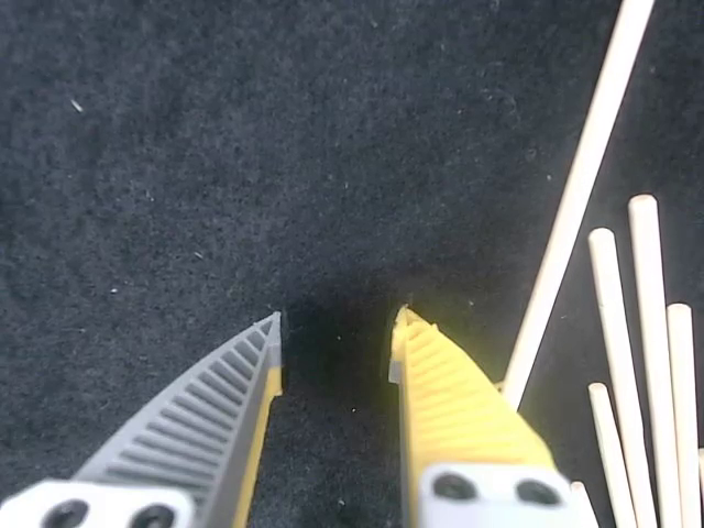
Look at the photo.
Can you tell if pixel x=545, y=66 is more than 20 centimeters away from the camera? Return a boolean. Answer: False
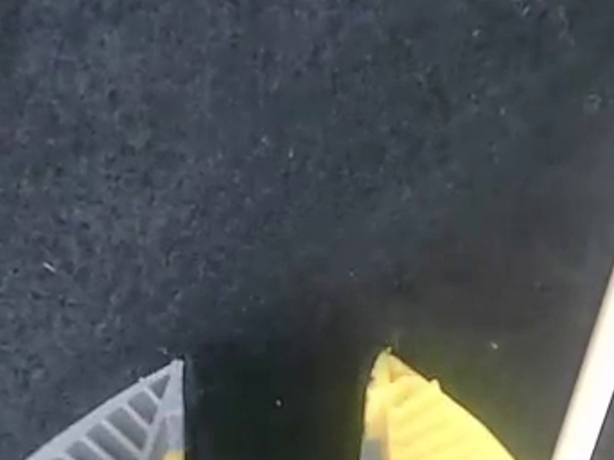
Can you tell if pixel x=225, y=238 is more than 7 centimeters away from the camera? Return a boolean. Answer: True
